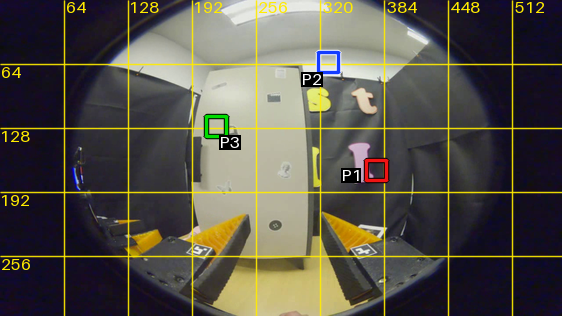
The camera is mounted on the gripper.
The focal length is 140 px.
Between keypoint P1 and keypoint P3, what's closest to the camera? keypoint P3
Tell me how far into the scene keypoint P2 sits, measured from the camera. 103.8 centimeters
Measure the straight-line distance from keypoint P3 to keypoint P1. 96.2 centimeters
